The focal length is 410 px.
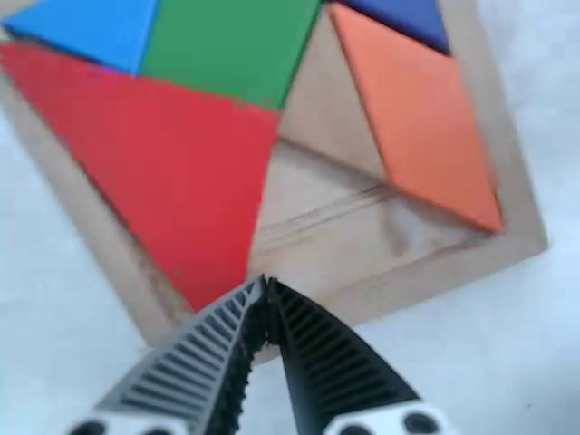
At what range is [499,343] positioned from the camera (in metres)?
0.130

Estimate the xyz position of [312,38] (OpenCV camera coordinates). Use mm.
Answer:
(5, -45, 102)

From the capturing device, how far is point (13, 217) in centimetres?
11.8

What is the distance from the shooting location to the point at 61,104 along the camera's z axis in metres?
0.107

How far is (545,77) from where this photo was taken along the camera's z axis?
0.369ft

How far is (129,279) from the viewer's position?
0.396 ft

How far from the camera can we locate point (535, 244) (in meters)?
0.116

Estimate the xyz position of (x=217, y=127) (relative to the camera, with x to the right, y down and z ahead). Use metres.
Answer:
(-0.019, -0.024, 0.108)

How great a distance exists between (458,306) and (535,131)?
0.055 metres

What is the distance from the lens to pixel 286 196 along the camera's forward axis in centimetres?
11.7

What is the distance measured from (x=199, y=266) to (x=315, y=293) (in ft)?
0.116

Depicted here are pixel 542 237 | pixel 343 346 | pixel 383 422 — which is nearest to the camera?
pixel 383 422

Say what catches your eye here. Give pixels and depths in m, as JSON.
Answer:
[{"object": "large red triangle", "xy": [181, 173], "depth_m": 0.113}, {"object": "square wooden tray", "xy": [517, 237], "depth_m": 0.116}, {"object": "light blue triangle", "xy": [95, 28], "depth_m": 0.099}, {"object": "orange parallelogram", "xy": [422, 127], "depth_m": 0.107}]

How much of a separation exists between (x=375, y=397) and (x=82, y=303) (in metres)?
0.091

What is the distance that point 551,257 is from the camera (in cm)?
12.4

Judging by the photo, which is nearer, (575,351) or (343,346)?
(343,346)

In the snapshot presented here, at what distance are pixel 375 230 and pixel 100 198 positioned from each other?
78 millimetres

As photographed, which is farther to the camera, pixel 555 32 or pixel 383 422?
pixel 555 32
